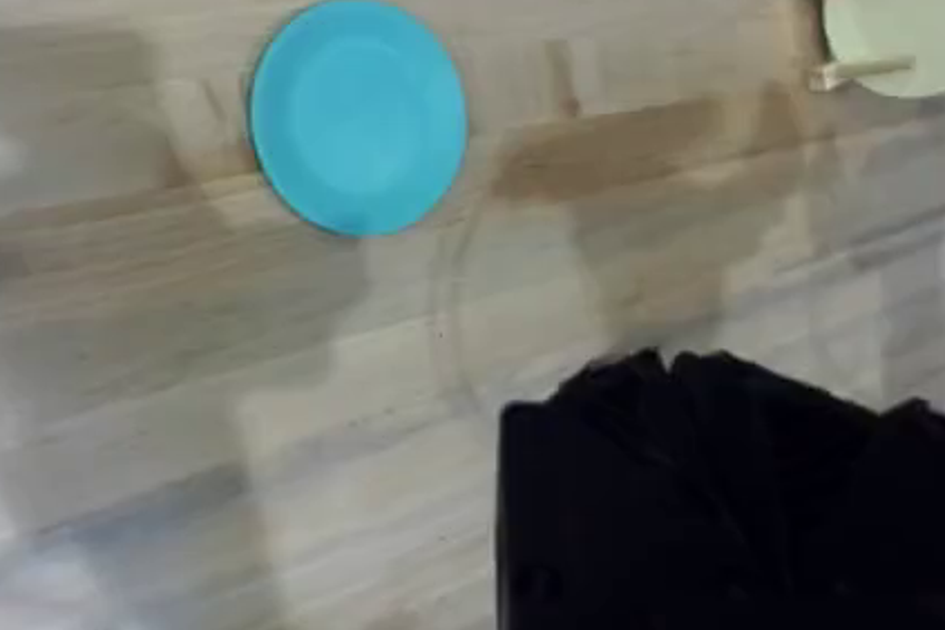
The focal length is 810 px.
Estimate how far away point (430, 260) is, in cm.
44.6
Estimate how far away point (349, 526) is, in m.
0.446
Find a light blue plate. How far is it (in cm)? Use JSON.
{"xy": [356, 97], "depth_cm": 40.5}
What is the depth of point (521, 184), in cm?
46.9
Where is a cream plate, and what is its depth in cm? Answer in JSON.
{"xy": [926, 10], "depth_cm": 52.2}
